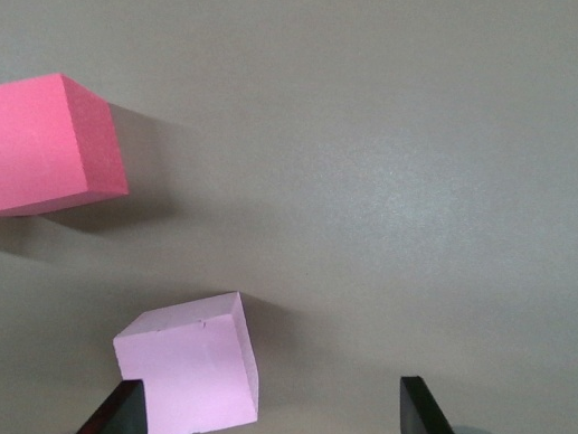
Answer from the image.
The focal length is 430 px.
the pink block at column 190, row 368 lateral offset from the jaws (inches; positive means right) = -1.8
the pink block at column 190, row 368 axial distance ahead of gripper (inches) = 2.2
